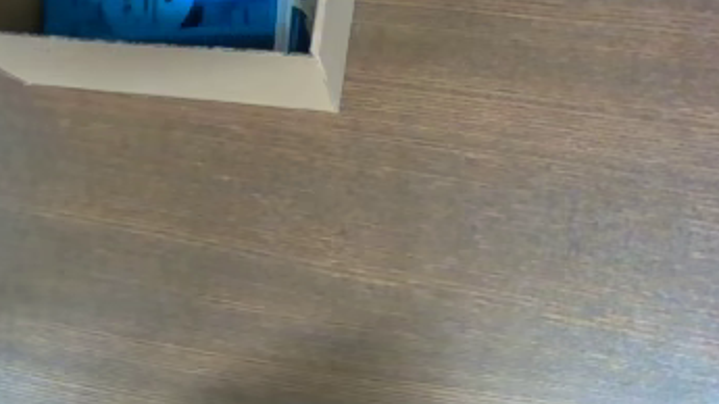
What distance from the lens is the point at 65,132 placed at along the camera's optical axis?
387 millimetres

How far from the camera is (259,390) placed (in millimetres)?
367

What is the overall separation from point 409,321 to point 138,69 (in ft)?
0.63

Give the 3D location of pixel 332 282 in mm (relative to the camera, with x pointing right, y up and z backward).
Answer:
(-16, -44, -371)

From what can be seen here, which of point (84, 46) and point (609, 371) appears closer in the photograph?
point (84, 46)

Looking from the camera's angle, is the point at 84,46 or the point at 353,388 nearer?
the point at 84,46

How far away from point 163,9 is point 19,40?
87 millimetres

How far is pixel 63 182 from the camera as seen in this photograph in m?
0.38

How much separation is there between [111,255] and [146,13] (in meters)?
0.14

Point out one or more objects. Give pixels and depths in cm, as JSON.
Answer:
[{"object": "box", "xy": [119, 65], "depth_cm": 32.9}]

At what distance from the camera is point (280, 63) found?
0.30 m

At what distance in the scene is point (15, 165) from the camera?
387 millimetres

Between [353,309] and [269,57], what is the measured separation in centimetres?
14.9

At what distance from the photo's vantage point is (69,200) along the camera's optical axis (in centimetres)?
38.3

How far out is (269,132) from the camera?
38.0 centimetres

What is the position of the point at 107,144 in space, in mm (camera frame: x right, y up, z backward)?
(-149, 34, -385)

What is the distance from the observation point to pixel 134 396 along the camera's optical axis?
0.37 meters
